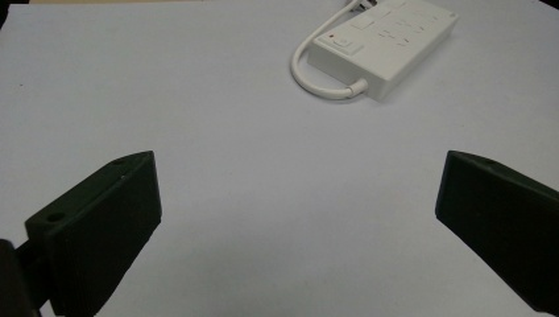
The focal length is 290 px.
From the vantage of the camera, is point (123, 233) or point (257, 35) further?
point (257, 35)

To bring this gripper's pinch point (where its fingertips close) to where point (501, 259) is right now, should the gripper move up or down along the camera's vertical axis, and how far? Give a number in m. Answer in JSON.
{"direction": "down", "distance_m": 0.024}

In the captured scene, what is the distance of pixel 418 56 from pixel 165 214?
0.914ft

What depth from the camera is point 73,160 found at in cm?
18.8

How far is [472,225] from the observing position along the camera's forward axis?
82mm

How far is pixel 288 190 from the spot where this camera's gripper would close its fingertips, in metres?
0.085

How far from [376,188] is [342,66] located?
12.6 centimetres

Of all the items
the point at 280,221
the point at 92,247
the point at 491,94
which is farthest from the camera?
the point at 491,94

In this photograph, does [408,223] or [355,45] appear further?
[355,45]

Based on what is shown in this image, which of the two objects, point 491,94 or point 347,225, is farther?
point 491,94

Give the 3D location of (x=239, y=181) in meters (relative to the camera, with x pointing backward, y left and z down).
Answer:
(-0.193, 0.027, 0.015)

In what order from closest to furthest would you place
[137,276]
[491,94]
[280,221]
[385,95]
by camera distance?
[137,276], [280,221], [385,95], [491,94]

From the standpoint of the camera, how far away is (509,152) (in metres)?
0.246

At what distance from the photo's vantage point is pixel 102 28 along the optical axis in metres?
0.288

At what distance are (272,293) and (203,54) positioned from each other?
0.745ft

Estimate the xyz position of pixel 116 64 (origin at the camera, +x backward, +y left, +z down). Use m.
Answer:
(-0.255, 0.146, -0.085)

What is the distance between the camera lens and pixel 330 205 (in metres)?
0.190

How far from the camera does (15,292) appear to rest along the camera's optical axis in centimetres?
4.5

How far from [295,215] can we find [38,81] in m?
0.232

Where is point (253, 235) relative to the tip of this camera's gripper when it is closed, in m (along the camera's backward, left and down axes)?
(-0.059, 0.025, 0.044)

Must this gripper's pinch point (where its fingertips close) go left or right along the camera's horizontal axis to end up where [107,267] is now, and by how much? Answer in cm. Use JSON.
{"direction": "left", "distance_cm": 5.0}

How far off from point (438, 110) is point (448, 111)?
0.011m

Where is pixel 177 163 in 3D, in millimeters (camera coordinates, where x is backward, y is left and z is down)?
(-196, 70, 3)

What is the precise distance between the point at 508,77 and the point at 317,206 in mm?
302

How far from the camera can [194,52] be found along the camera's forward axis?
0.281 metres

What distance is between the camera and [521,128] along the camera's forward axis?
0.269m

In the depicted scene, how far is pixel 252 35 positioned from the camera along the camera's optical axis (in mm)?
315
